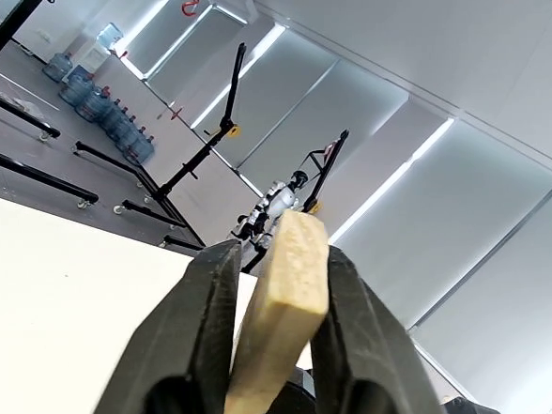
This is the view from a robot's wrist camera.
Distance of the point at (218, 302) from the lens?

~0.066 meters

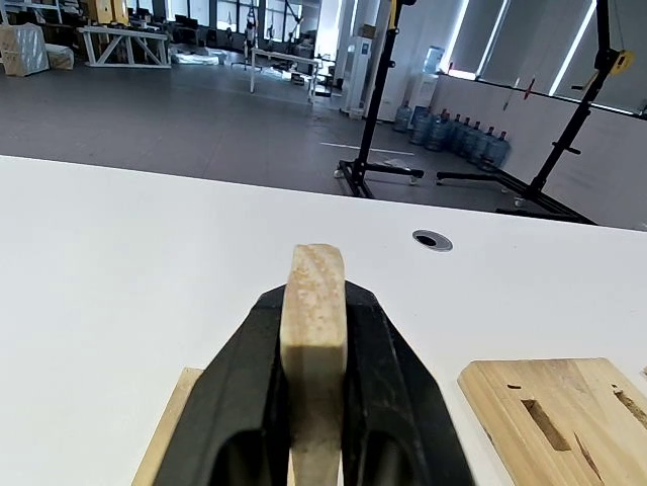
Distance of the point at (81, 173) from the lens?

~0.432 meters

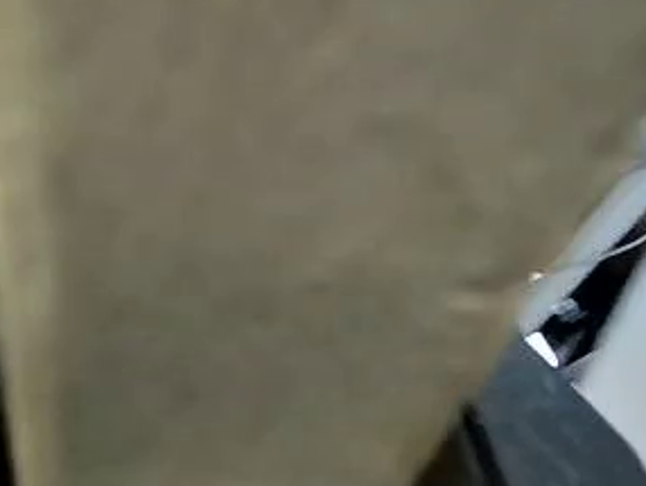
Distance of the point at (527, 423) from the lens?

~0.065 meters

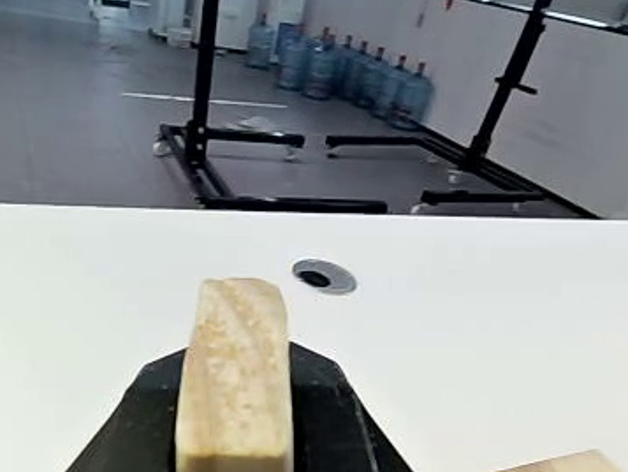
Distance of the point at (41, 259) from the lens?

~0.391 meters

